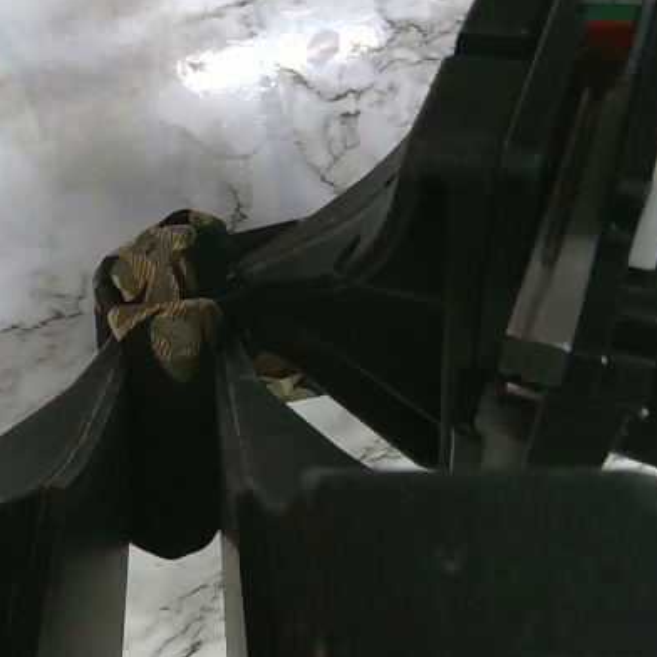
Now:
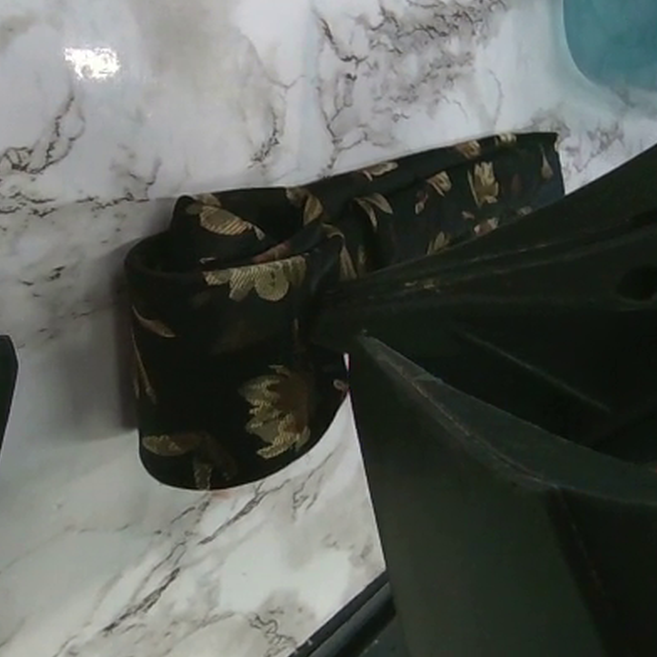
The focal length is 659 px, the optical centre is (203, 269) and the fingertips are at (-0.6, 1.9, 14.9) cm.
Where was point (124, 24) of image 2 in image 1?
[17, 165]
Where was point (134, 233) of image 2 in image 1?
[73, 347]
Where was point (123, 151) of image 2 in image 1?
[41, 277]
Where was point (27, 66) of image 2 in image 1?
out of view
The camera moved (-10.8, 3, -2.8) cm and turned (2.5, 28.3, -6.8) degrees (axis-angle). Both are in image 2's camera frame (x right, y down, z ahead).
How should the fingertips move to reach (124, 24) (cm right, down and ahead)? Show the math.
In image 1: (17, 165)
Lens distortion: small
Without the rotation = (17, 165) rotated by (-2.5, -28.3, 6.8) degrees = (-410, 114)
Shift in x = -410 - 124 = -534 px
Pixels from centre = -410 - 203 = -613 px
Depth = (focal length * move right - pixels from centre * move ahead) / shift = (659 * (-10.8) - (-613) * (-2.8)) / (-534) = (-7117.2 - 1716.4) / (-534) = -8833.6 / (-534) = 16.5 cm
Right of the camera = (x - centre x) * depth / focal length = (124 - 203) * 16.5 / 659 = -2.0 cm
Down from the camera = (y - centre y) * depth / focal length = (24 - 269) * 16.5 / 659 = -6.1 cm
From the fingertips = (right, down, depth) - fingertips = (-2.0, -6.1, 16.5) - (-0.6, 1.9, 14.9) = (-1.4, -8.0, 1.6) cm
Between the fingers? no
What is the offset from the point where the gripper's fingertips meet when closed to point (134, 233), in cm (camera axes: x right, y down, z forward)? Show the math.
In image 1: (73, 347)
Lens distortion: small
Without the rotation = (73, 347) rotated by (-2.5, -28.3, 6.8) degrees = (-356, 359)
Shift in x = -356 - 134 = -490 px
Pixels from centre = -356 - 203 = -559 px
Depth = (focal length * move right - pixels from centre * move ahead) / shift = (659 * (-10.8) - (-559) * (-2.8)) / (-490) = (-7117.2 - 1565.2) / (-490) = -8682.4 / (-490) = 17.7 cm
Right of the camera = (x - centre x) * depth / focal length = (134 - 203) * 17.7 / 659 = -1.9 cm
Down from the camera = (y - centre y) * depth / focal length = (233 - 269) * 17.7 / 659 = -1.0 cm
From the fingertips = (right, down, depth) - fingertips = (-1.9, -1.0, 17.7) - (-0.6, 1.9, 14.9) = (-1.3, -2.9, 2.8) cm
Between the fingers? no
